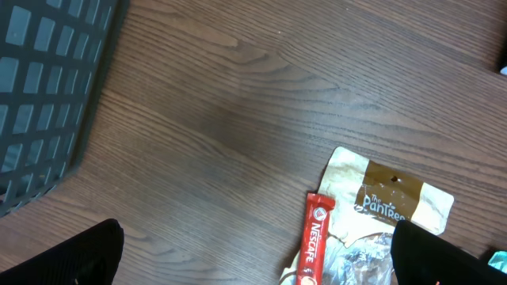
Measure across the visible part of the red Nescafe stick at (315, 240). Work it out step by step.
Physical size ≈ 2.6 cm
Opposite edges: (303, 239), (325, 242)
Size in the image = √((325 − 303)² + (242 − 239)²) = 22 px
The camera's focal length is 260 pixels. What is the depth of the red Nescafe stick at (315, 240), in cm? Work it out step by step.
Depth = focal length × physical size ÷ size in the image = 260 × 2.6 ÷ 22 = 30.7 cm
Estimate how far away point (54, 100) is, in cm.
24.0
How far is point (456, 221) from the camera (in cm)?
31.8
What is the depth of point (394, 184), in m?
0.307
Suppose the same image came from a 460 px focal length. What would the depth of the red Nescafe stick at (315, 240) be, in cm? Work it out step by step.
Depth = focal length × physical size ÷ size in the image = 460 × 2.6 ÷ 22 = 54.4 cm
